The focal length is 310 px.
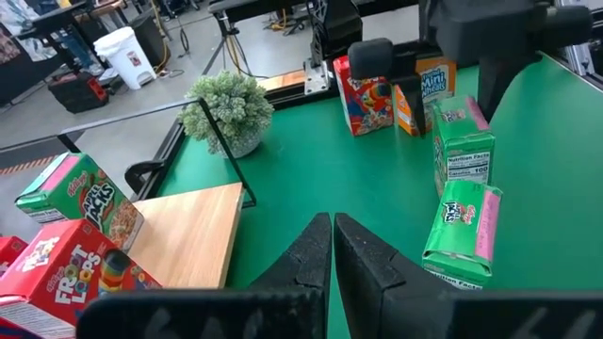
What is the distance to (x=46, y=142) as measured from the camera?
3.074 m

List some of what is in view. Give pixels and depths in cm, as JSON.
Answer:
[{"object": "red cereal box", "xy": [366, 94], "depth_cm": 45.7}, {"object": "orange box", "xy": [429, 89], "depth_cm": 42.4}]

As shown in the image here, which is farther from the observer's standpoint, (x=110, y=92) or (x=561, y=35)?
(x=110, y=92)

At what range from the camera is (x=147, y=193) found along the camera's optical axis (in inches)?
20.67

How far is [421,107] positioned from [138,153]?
2590 mm

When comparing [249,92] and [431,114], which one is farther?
[249,92]

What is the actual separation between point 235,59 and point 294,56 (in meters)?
1.908

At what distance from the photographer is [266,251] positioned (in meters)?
0.382

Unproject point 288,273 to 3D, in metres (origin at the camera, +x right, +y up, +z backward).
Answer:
(-0.003, -0.021, -0.064)

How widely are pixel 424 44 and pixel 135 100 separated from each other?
11.967 ft

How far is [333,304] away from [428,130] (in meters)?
0.301

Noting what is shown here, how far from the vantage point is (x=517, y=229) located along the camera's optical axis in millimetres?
318

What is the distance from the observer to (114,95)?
3570mm

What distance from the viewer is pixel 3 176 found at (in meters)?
2.751

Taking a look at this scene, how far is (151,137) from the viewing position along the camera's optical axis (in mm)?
2594

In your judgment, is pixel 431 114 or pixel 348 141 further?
pixel 348 141

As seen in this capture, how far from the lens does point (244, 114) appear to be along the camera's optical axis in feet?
1.529

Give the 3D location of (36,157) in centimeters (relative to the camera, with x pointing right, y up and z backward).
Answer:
(-254.8, 14.0, -286.9)
